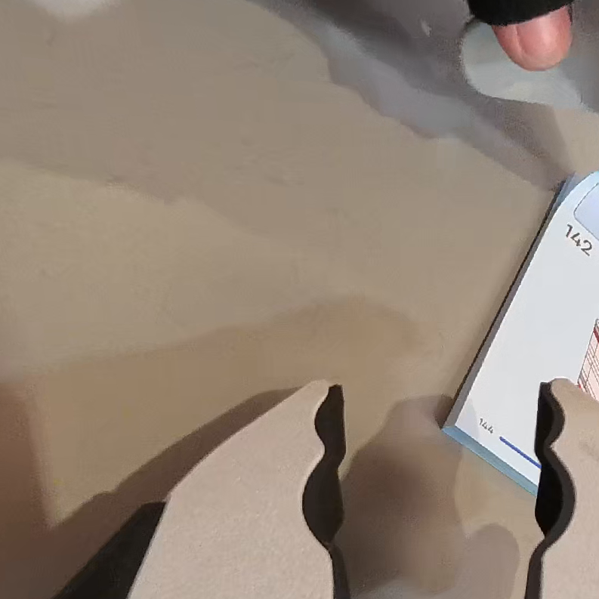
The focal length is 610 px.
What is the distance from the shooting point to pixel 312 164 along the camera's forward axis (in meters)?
0.20

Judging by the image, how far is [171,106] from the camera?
19.0 centimetres

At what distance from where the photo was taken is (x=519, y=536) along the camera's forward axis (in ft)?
0.50

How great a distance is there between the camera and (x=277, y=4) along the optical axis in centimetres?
22.4

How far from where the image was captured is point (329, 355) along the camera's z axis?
166mm

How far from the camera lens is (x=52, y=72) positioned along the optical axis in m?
0.18

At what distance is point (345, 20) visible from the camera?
0.759ft
